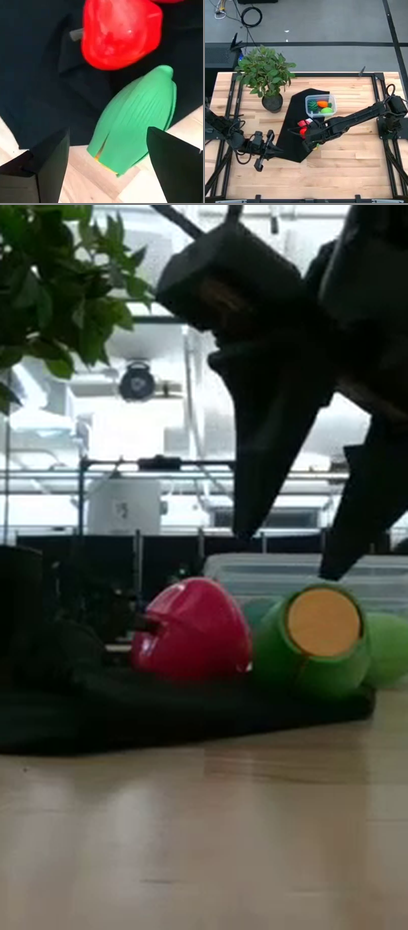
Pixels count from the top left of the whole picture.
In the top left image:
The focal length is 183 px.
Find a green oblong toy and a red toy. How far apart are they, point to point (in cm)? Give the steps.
Green oblong toy: at (134, 119), depth ≈ 12.5 cm
Red toy: at (121, 29), depth ≈ 11.7 cm
Offset in the image plane ≈ 6.0 cm
Depth offset = 12.5 − 11.7 = 0.8 cm
Straight-line distance = √(offset in the image plane² + depth offset²) = √(6.0² + 0.8²) = 6.1 cm
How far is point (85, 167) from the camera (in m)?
0.192
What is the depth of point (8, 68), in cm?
19.9
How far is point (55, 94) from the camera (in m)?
0.183
